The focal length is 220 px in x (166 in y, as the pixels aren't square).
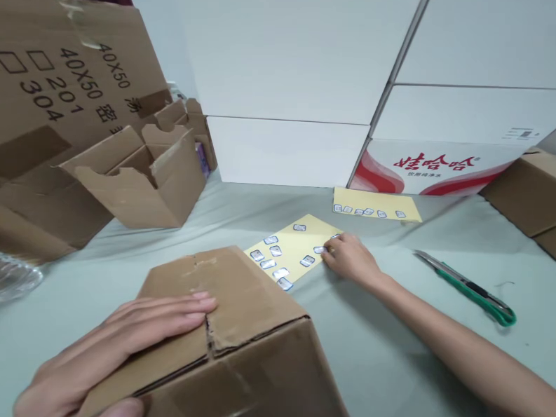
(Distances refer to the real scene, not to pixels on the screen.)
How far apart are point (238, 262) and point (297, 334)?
138 millimetres

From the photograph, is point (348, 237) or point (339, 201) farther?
point (339, 201)

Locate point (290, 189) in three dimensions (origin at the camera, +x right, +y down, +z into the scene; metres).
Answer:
(0.035, -0.068, 0.606)

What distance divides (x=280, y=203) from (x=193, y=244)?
0.769 ft

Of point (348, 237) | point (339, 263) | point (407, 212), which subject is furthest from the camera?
point (407, 212)

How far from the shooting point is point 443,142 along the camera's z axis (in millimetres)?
461

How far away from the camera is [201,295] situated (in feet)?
0.544

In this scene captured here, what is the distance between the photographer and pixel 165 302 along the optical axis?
0.150 metres

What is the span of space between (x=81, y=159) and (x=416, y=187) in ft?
2.350

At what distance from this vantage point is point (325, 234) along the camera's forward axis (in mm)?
468

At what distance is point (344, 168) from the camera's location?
23.77 inches

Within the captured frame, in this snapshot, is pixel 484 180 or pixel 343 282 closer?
pixel 343 282

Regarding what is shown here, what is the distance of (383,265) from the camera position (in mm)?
412

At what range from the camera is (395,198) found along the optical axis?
586 mm

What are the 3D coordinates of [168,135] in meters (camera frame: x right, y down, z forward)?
(-0.240, -0.211, 0.493)

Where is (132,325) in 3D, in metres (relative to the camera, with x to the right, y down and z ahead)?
(-0.082, 0.088, 0.127)

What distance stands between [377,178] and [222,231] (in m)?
0.420

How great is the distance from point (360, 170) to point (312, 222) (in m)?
0.215

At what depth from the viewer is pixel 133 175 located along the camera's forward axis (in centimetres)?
34.3

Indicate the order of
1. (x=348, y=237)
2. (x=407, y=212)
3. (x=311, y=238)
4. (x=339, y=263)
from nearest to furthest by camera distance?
(x=339, y=263), (x=348, y=237), (x=311, y=238), (x=407, y=212)

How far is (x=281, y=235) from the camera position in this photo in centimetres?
46.3

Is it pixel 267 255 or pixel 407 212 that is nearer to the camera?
pixel 267 255

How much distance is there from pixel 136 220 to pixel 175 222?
0.235 ft
